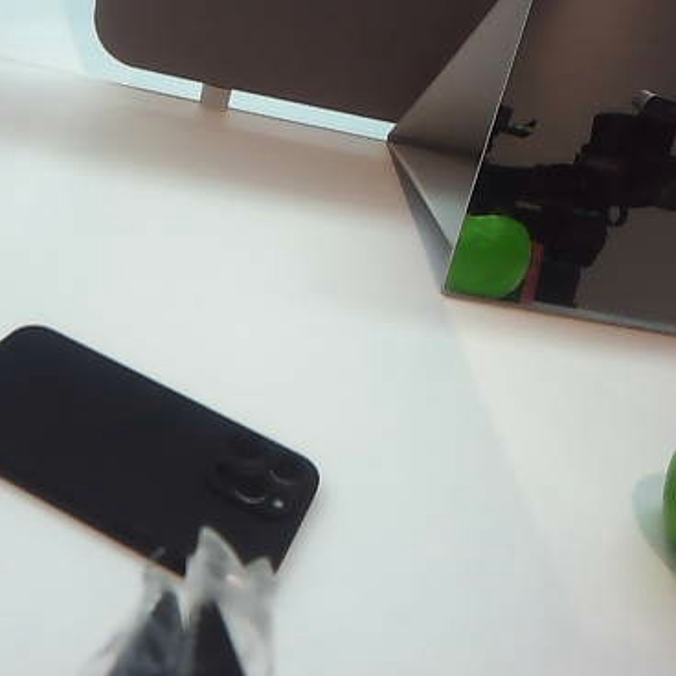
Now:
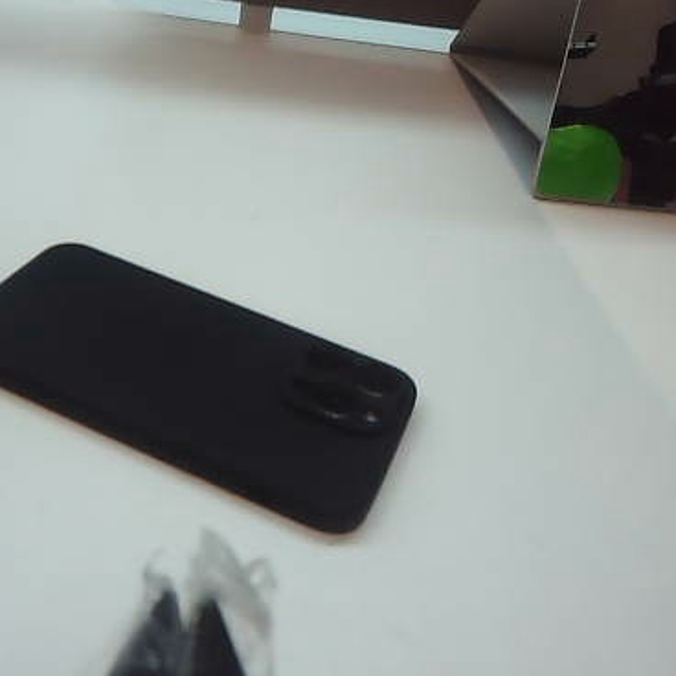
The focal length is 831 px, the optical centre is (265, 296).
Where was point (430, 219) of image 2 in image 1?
[351, 312]
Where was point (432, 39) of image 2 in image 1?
[373, 128]
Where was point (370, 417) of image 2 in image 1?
[277, 503]
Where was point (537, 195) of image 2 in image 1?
[445, 291]
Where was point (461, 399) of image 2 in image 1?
[358, 486]
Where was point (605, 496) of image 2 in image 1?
[463, 578]
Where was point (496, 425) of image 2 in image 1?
[384, 511]
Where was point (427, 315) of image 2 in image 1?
[338, 405]
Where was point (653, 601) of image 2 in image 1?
[488, 670]
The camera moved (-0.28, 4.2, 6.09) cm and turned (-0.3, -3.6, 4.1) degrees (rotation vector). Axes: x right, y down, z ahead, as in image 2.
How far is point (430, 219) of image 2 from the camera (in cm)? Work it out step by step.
Match in image 1: (351, 312)
Lens distortion: small
Corrected for the turn = (351, 312) rotated by (0.3, 3.6, -4.1) degrees = (405, 300)
Shift in y = 300 - 219 = 81 px
Pixels from centre = 300 - 296 = 4 px
Depth = (focal length * move down - pixels from centre * move ahead) / shift = (831 * 4.2 - 4 * 6.09) / 81 = (3490.2 - 24.36) / 81 = 3465.84 / 81 = 42.8 cm
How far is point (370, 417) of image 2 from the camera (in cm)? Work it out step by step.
Match in image 1: (277, 503)
Lens distortion: small
Corrected for the turn = (277, 503) rotated by (0.3, 3.6, -4.1) degrees = (344, 496)
Shift in y = 496 - 417 = 79 px
Pixels from centre = 496 - 296 = 200 px
Depth = (focal length * move down - pixels from centre * move ahead) / shift = (831 * 4.2 - 200 * 6.09) / 79 = (3490.2 - 1218) / 79 = 2272.2 / 79 = 28.8 cm
